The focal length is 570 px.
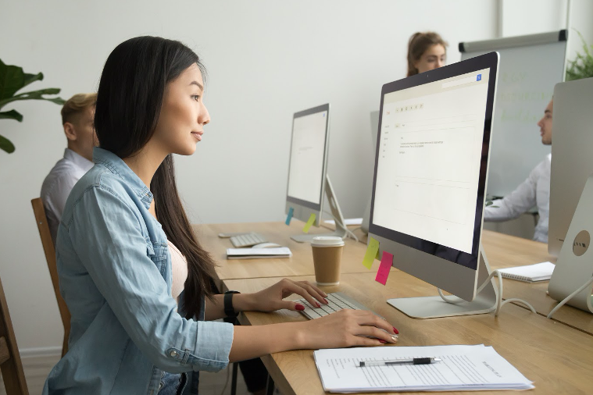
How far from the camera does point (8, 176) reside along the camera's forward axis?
3345 mm

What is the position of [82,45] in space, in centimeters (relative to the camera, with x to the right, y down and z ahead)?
(-129, -92, 342)

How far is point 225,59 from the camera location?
3.61 metres

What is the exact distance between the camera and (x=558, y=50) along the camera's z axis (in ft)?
11.0

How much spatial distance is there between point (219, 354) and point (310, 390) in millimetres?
200

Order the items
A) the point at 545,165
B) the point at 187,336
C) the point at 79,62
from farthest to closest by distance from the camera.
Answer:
the point at 79,62 → the point at 545,165 → the point at 187,336

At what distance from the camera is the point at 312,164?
2.36m

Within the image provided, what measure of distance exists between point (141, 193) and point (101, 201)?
6.0 inches

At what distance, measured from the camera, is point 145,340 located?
0.93 m

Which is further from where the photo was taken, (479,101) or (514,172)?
(514,172)

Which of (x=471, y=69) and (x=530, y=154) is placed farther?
(x=530, y=154)

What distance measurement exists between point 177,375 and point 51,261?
2.86 feet

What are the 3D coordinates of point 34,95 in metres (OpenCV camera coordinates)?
(-1.39, -0.54, 3.00)

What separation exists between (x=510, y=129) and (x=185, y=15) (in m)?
2.15

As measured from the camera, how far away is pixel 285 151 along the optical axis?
12.2 feet

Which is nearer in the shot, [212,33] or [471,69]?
[471,69]

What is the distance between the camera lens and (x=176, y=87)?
3.79 feet

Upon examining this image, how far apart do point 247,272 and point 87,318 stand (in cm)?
77

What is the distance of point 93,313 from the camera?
1033 millimetres

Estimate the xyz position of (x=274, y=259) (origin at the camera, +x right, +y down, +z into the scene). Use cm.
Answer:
(-8, 22, 198)

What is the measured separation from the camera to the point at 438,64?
324cm

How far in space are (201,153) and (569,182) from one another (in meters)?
2.55

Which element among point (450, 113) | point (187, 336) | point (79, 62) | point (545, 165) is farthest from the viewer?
point (79, 62)
